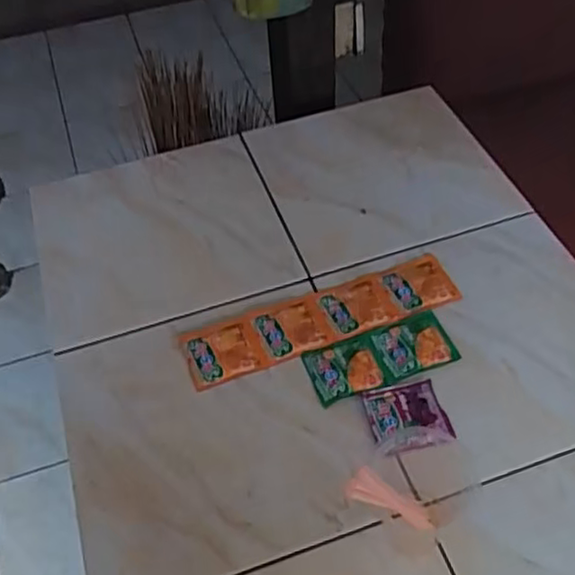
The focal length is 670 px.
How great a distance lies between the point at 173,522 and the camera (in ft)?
1.980

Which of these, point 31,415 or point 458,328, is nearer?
point 458,328

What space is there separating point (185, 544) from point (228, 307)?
0.881 ft

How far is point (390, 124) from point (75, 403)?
562 mm

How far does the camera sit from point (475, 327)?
0.723m

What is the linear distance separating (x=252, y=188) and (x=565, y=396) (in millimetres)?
447

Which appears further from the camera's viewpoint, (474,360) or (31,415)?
(31,415)

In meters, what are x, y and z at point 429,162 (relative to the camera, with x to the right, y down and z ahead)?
(0.188, -0.165, 0.891)

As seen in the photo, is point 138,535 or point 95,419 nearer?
point 138,535

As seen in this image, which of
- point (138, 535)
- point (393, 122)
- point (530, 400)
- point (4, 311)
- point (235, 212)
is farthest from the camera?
point (4, 311)

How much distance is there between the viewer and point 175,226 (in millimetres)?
848

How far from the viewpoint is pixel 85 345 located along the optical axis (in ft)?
2.428

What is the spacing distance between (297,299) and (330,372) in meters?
0.105

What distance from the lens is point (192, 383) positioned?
27.37 inches

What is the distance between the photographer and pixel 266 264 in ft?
2.626

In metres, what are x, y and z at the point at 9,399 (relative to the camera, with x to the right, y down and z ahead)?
(-0.587, 0.236, 1.439)

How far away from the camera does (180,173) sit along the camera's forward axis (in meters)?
0.900

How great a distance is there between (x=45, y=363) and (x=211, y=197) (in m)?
0.760

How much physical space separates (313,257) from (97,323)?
0.847 ft

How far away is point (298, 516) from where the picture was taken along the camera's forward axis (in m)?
0.602

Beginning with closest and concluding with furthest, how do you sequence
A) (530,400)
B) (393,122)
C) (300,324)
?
(530,400)
(300,324)
(393,122)

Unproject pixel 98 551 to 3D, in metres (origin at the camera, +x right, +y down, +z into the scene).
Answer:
(-0.166, 0.232, 0.589)
